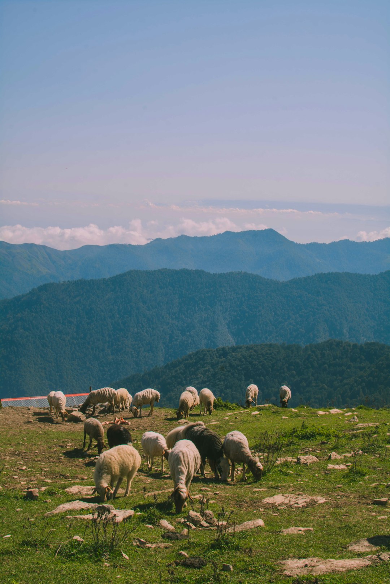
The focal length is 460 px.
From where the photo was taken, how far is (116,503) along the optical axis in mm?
10586

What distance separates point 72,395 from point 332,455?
24410 millimetres

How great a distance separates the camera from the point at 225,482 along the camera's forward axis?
1316cm

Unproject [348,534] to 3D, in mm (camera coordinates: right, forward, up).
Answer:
(2851, 8484, -4510)

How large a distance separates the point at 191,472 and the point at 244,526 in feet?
8.72

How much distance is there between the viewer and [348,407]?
30.4m

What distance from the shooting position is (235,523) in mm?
9188

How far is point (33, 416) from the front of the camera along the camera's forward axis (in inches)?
923

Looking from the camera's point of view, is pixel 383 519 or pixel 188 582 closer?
pixel 188 582

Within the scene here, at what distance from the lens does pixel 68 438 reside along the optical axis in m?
18.8

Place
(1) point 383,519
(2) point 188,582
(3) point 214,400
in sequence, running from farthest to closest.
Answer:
(3) point 214,400, (1) point 383,519, (2) point 188,582

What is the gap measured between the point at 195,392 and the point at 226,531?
1795cm

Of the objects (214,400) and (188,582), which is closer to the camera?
(188,582)

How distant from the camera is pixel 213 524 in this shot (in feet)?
30.4

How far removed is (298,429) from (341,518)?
32.5 feet

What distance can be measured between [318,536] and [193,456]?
4.14 meters

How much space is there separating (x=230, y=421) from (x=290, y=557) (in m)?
15.6

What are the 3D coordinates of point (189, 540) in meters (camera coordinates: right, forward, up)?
(-0.11, 8.32, -4.55)

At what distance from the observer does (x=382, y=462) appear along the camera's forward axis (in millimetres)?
14023

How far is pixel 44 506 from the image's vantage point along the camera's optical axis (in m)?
10.6

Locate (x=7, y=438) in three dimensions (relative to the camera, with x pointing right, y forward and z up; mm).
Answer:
(-7420, 18078, -5803)

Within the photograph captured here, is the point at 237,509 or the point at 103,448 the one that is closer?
the point at 237,509

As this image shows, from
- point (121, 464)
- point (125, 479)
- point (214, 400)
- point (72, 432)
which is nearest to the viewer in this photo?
point (121, 464)
